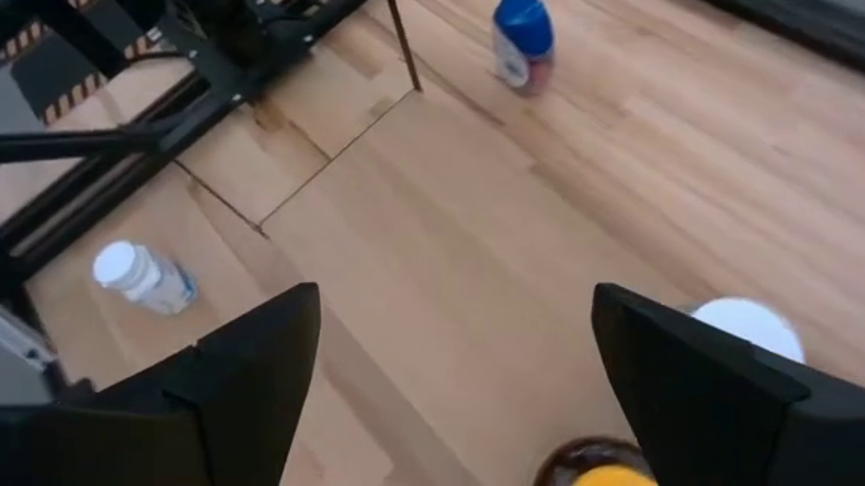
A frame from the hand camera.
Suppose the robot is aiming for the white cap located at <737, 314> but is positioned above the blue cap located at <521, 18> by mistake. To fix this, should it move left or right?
right

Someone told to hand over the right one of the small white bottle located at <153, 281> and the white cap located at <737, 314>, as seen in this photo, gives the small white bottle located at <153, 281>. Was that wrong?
yes

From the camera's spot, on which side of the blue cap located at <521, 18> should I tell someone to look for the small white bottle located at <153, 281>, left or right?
left

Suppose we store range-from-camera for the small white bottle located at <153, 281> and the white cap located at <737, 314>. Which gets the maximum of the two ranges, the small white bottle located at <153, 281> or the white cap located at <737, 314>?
the small white bottle

